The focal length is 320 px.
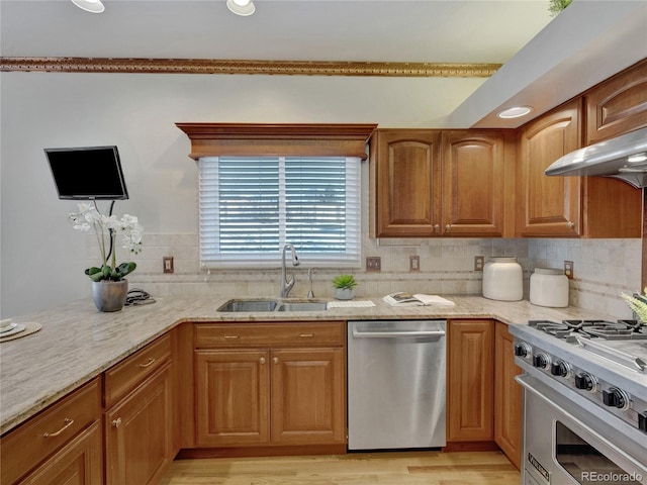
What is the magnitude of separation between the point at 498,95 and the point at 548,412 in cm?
169

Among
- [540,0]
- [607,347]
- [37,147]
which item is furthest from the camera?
[37,147]

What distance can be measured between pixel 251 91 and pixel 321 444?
8.56ft

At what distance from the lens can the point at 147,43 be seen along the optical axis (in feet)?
7.68

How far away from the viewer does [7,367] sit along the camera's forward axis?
1.17 m

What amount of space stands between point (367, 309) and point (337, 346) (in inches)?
12.0

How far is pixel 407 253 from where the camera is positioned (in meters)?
2.65

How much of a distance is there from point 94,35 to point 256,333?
2346mm

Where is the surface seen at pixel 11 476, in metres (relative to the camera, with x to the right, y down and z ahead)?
(-0.83, 0.62, 0.85)

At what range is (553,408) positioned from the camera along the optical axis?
53.6 inches

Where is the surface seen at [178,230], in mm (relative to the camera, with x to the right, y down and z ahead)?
(-1167, -93, 2586)

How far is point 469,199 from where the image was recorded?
2.34 m

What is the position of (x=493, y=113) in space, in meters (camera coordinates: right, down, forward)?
(1.08, -0.82, 2.04)

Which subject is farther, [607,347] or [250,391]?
[250,391]

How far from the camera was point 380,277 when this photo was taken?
264 cm

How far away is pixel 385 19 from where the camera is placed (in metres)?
2.05

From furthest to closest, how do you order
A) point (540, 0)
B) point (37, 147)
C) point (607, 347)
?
point (37, 147) > point (540, 0) > point (607, 347)

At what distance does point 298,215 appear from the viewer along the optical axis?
2627 millimetres

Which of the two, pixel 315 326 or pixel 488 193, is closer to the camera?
pixel 315 326

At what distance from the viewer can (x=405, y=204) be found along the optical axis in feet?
7.69

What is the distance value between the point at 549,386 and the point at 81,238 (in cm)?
320

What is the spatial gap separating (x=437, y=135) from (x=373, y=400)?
185 cm

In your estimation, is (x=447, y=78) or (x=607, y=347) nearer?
(x=607, y=347)
